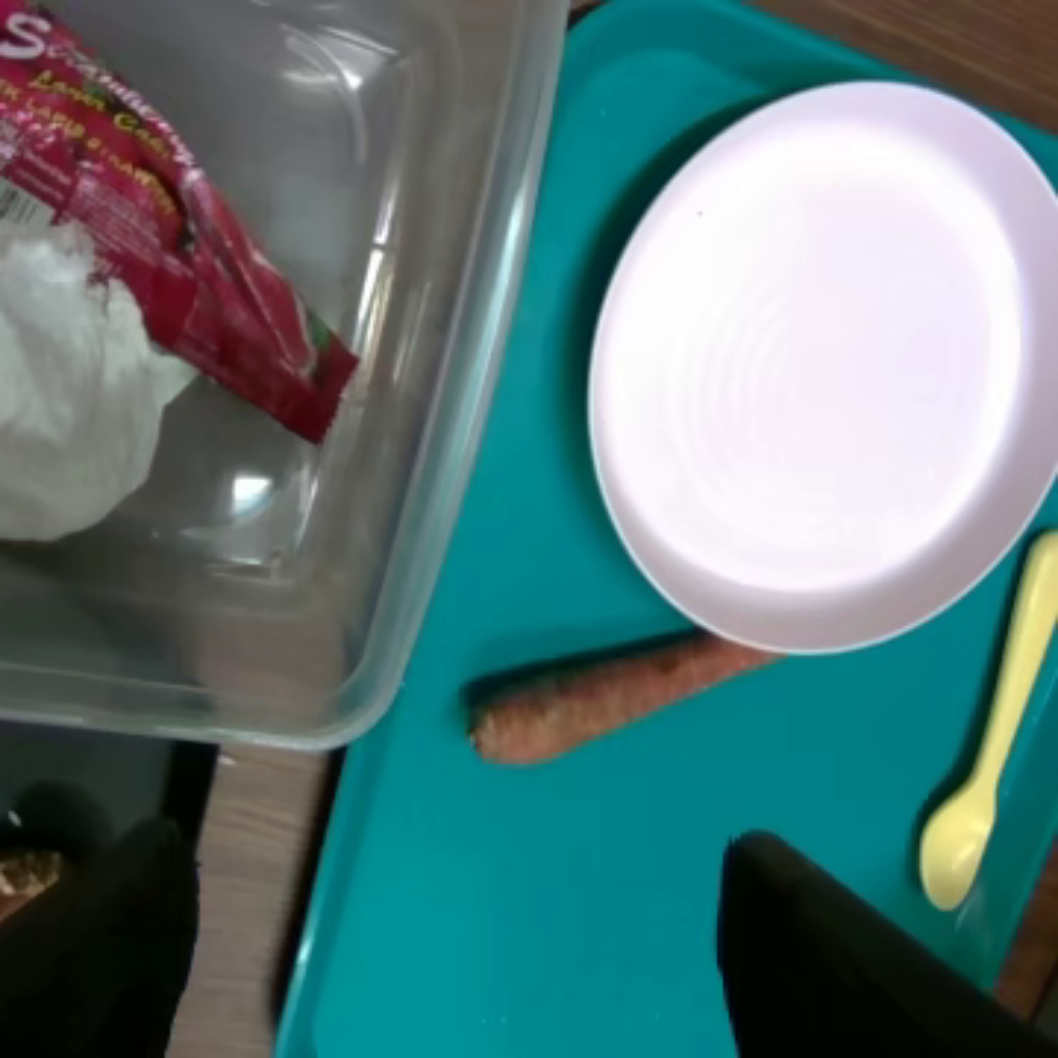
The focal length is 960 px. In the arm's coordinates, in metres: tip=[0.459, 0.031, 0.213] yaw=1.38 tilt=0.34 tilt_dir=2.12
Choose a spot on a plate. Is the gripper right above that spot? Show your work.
Plate: at (841, 362)
Where the gripper would land: (282, 488)
Gap right in the picture ≈ 0.193 m
Gap up in the picture ≈ 0.038 m
Picture right, in the arm's axes = (cos(yaw), sin(yaw)) = (cos(1.38), sin(1.38)) = (0.190, 0.982)
Picture up, in the arm's axes = (-sin(yaw), cos(yaw)) = (-0.982, 0.190)
Move = gap right · picture right + gap up · picture up = 0.193 · (0.190, 0.982) + 0.038 · (-0.982, 0.190) = (-0.001, 0.197) m
New position = tip + move = (0.459, 0.031) + (-0.001, 0.197) = (0.458, 0.228) m
Length of the move = √((-0.001)² + 0.197²) = 0.197 m
Lined up (within 0.02 m)? 0.197 ≥ 0.02, so no
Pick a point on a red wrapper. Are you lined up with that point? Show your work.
Red wrapper: at (24, 133)
Where the gripper would land: (282, 488)
Gap right in the picture ≈ -0.064 m
Gap up in the picture ≈ 0.098 m
Picture right, in the arm's axes = (cos(yaw), sin(yaw)) = (cos(1.38), sin(1.38)) = (0.190, 0.982)
Picture up, in the arm's axes = (-sin(yaw), cos(yaw)) = (-0.982, 0.190)
Move = gap right · picture right + gap up · picture up = -0.064 · (0.190, 0.982) + 0.098 · (-0.982, 0.190) = (-0.108, -0.044) m
New position = tip + move = (0.459, 0.031) + (-0.108, -0.044) = (0.351, -0.013) m
Length of the move = √((-0.108)² + (-0.044)²) = 0.117 m
Lined up (within 0.02 m)? 0.117 ≥ 0.02, so no
